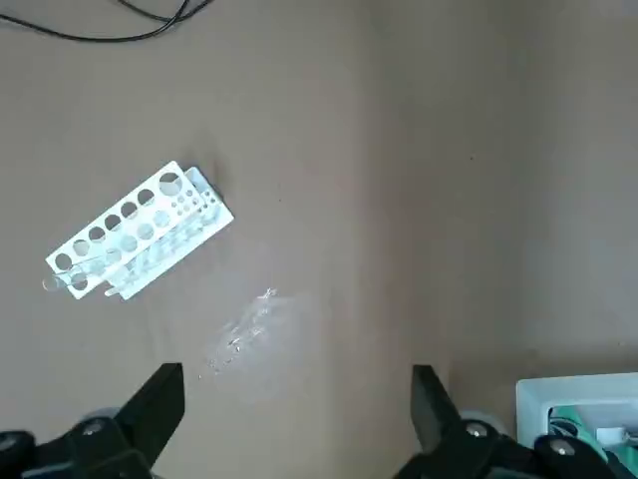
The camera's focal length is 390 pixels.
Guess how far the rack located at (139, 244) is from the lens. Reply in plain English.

It's 19.8 inches away.

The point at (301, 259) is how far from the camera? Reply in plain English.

Maybe 23.9 inches.

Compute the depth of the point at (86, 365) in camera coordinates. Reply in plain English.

24.8 inches.

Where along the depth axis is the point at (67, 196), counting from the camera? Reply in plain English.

23.4 inches from the camera.

